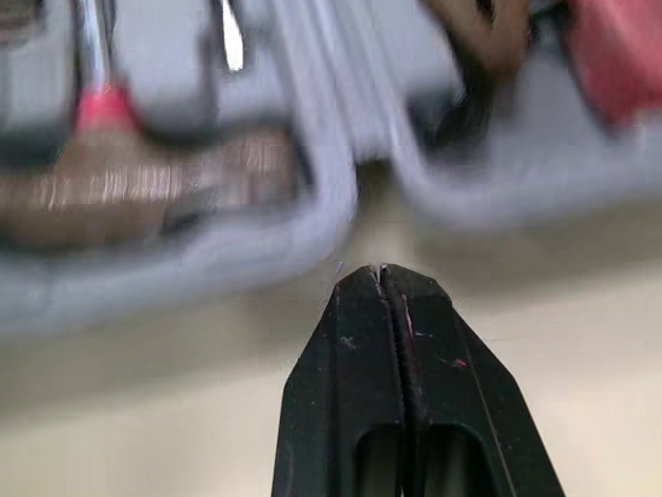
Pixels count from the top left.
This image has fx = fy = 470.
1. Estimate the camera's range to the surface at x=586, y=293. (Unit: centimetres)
10.0cm
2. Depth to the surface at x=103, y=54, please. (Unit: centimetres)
10.6cm
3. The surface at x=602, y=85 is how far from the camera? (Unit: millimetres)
104mm
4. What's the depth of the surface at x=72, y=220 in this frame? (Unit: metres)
0.090m
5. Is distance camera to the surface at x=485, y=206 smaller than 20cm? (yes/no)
Yes
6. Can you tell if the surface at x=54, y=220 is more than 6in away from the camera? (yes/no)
No
